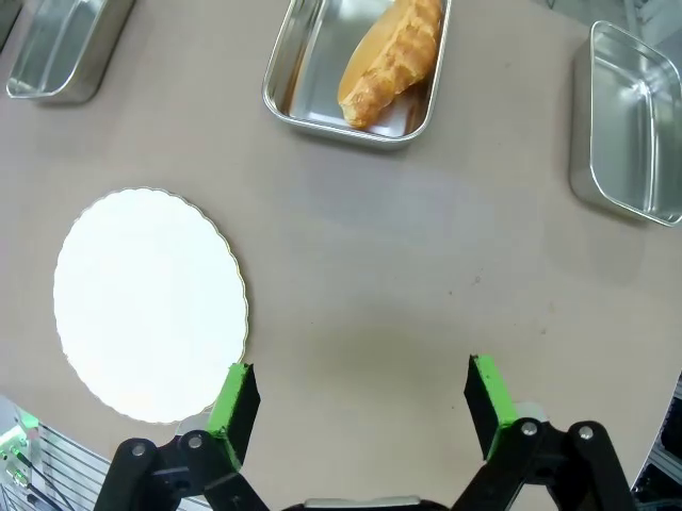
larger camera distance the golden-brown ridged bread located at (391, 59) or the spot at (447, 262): the spot at (447, 262)
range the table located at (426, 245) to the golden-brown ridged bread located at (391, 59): 153 mm
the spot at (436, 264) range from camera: 317 mm
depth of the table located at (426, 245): 317 mm
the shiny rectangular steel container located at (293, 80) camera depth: 311 mm
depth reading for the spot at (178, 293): 320 mm
